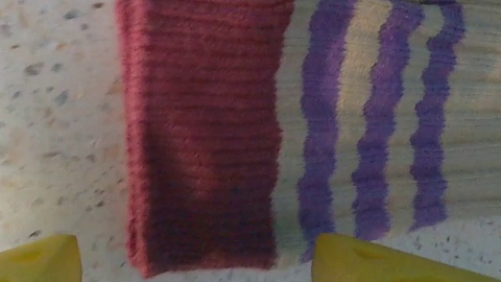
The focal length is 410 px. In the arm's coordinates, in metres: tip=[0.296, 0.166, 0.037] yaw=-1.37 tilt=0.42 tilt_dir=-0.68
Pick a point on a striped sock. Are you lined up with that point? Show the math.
Striped sock: at (304, 130)
Going straight down, the gripper lands at: (177, 223)
Error right in the picture ≈ 0.037 m
Error up in the picture ≈ 0.022 m
Picture right, in the arm's axes = (cos(yaw), sin(yaw)) = (cos(-1.37), sin(-1.37)) = (0.199, -0.980)
Picture up, in the arm's axes = (-sin(yaw), cos(yaw)) = (0.980, 0.199)
Move = error right × picture right + error up × picture up = 0.037 × (0.199, -0.980) + 0.022 × (0.980, 0.199) = (0.029, -0.032) m
Target = tip + move = (0.296, 0.166) + (0.029, -0.032) = (0.325, 0.134) m
Length of the move = √(0.029² + (-0.032)²) = 0.043 m
Lined up (within 0.02 m)? 0.043 ≥ 0.02, so no
